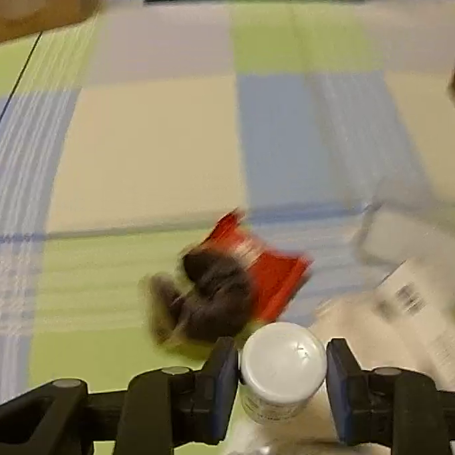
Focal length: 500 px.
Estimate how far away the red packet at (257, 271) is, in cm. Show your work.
Actual span ≈ 6.3 cm
Edges: (207, 237), (292, 295)
Apparent span = sqrt((292 - 207)^2 + (295 - 237)^2) = 103 px
Distance = focal length * actual span / apparent span = 500 * 6.3 / 103 = 30.6 cm
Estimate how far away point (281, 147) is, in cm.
39.1
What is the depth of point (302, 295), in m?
0.309
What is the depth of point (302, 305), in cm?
30.5
